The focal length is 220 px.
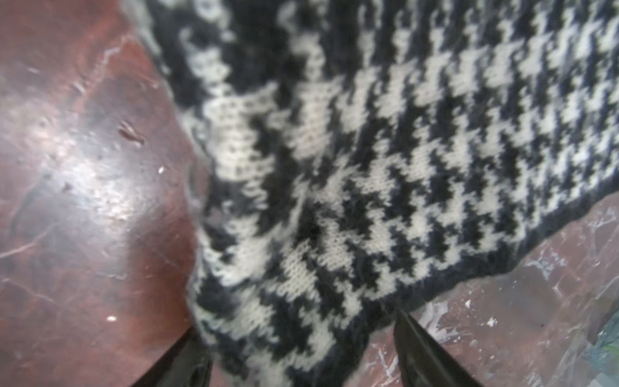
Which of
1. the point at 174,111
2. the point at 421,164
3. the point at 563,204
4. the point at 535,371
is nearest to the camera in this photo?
the point at 174,111

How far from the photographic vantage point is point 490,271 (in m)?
0.119

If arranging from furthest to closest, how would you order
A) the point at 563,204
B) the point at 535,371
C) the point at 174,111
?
the point at 535,371
the point at 563,204
the point at 174,111

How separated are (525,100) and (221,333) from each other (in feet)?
0.513

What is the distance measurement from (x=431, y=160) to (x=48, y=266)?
14.1cm

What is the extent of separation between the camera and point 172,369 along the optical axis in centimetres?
6.2

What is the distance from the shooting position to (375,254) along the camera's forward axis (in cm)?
9.4

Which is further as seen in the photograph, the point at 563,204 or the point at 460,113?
the point at 563,204

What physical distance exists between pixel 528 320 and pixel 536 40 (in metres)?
0.244

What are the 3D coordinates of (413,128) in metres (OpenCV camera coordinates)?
(0.041, -0.024, 0.089)

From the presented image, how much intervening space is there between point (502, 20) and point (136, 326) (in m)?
0.183

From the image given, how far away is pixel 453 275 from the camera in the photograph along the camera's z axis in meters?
0.113

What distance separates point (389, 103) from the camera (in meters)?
0.081

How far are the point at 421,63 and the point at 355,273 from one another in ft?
0.258

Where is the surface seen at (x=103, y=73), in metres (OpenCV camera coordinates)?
(-0.058, -0.031, 0.061)

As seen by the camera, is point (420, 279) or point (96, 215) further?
point (420, 279)

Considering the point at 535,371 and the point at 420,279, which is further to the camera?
the point at 535,371

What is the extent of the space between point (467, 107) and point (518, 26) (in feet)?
0.121

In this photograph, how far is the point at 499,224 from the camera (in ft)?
0.374

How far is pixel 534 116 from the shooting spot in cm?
11.2

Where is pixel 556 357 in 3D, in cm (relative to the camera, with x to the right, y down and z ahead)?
(31.3, 19.3, 29.0)

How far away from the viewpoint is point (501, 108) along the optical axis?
10.3 cm

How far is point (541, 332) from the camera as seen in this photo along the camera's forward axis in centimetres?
24.6
